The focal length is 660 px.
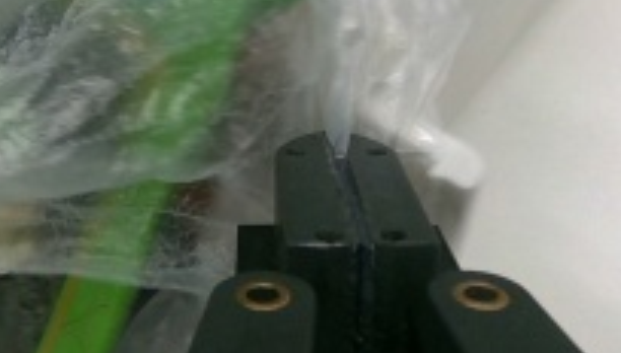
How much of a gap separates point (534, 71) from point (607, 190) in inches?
1.84

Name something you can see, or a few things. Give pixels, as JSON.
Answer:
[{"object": "film", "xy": [86, 86]}]

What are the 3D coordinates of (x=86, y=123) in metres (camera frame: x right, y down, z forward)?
(-0.038, -0.009, 0.111)

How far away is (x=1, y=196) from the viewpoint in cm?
11.3

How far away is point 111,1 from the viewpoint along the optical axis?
0.364 feet

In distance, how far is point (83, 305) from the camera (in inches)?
4.19

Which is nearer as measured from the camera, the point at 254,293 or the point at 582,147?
the point at 254,293

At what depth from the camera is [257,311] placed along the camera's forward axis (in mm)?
67

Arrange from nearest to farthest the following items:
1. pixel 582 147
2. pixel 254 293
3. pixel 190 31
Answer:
pixel 254 293
pixel 190 31
pixel 582 147

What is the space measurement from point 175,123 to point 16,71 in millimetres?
29

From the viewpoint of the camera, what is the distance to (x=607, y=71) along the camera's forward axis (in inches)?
8.70

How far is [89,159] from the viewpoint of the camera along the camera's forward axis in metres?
0.11

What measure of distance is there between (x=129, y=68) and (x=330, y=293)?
2.25 inches

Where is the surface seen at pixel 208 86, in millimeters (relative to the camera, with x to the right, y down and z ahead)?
(-17, -15, 112)

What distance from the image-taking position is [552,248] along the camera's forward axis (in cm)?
18.5

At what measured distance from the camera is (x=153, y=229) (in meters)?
0.11
